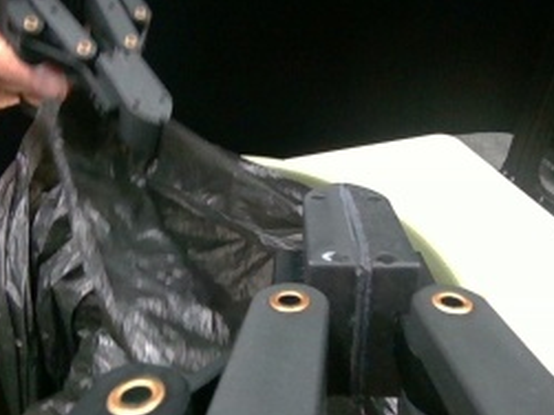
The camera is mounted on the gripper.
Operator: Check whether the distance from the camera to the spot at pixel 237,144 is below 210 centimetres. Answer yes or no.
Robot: yes
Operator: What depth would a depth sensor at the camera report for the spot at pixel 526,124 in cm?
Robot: 150.1 centimetres
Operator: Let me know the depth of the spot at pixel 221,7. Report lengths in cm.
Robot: 109.8 centimetres
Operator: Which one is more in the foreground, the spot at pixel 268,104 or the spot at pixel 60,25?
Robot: the spot at pixel 60,25
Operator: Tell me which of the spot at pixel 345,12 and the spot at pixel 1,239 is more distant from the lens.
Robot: the spot at pixel 345,12
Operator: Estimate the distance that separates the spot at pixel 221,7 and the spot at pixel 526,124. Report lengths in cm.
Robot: 103.3 centimetres
